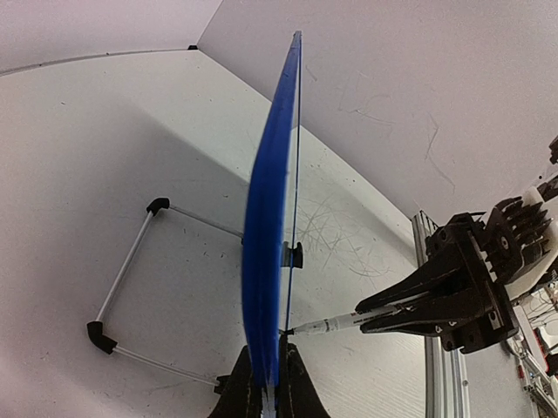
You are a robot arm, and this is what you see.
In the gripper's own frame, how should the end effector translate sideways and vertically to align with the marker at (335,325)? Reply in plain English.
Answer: Move 1.6 in to the right and 2.5 in down.
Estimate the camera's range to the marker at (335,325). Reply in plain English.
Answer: Close to 7.1 in.
